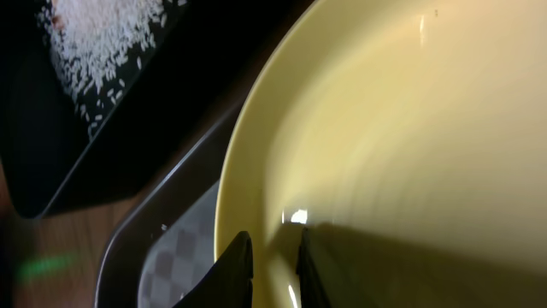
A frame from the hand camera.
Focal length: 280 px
[request] How much farther from the viewer is point (x=170, y=179) than point (x=243, y=290) (mm)? Digits only.
[reply] 51
[request] Estimate how far from the lens point (x=298, y=159) is. I need it in mm. Digits only.
[reply] 101
[request] Tell me how far into the scene point (x=280, y=287) sits, measured from the camera. I need it in mm. Digits only.
[reply] 99
[request] For the log: distance between point (x=293, y=127) and point (x=280, y=287) (mm)? Digits only.
[reply] 58
